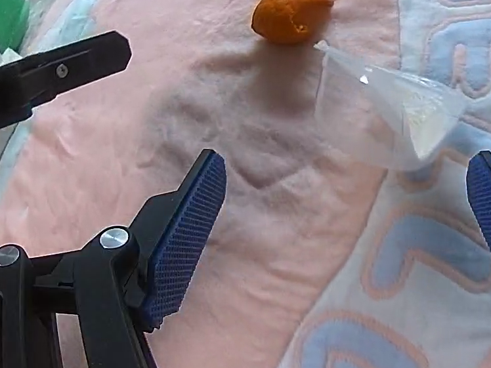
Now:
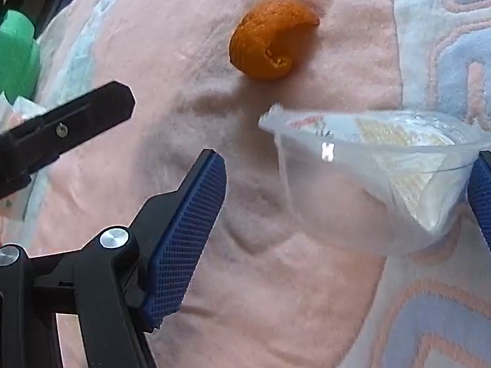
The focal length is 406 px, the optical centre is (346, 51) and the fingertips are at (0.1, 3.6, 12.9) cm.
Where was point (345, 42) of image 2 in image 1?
[355, 20]
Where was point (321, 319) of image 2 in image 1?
[320, 238]
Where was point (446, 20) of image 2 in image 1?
[440, 11]
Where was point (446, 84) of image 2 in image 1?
[436, 58]
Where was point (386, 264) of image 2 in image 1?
[381, 190]
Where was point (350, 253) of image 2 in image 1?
[350, 182]
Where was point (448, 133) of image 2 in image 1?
[436, 95]
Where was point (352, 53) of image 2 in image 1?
[360, 29]
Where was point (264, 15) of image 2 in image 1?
out of view
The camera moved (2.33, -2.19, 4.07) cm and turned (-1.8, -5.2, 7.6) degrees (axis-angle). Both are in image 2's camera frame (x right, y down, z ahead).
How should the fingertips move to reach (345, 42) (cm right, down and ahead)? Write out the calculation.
In image 1: (355, 20)
Lens distortion: small
Corrected for the turn = (355, 20) rotated by (1.8, 5.2, -7.6) degrees = (387, 4)
Shift in x = 387 - 345 = 42 px
Pixels from centre = 387 - 346 = 41 px
Depth = (focal length * move right - pixels from centre * move ahead) / shift = (406 * 2.33 - 41 * 4.07) / 42 = (945.98 - 166.87) / 42 = 779.11 / 42 = 18.6 cm
Right of the camera = (x - centre x) * depth / focal length = (345 - 346) * 18.6 / 406 = 0.0 cm
Down from the camera = (y - centre y) * depth / focal length = (42 - 51) * 18.6 / 406 = -0.4 cm
Offset = (right, down, depth) - fingertips = (0.0, -0.4, 18.6) - (0.1, 3.6, 12.9) = (-0.1, -4.0, 5.7) cm
Would the fingertips close on that exact spot? no
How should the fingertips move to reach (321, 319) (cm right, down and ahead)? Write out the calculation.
In image 1: (320, 238)
Lens distortion: too large to triangulate
Depth ~ 12.6 cm
Right of the camera ~ -0.9 cm
Down from the camera ~ 9.9 cm
Offset = (right, down, depth) - fingertips = (-0.9, 9.9, 12.6) - (0.1, 3.6, 12.9) = (-1.0, 6.3, -0.3) cm
Would the fingertips close on that exact spot? no
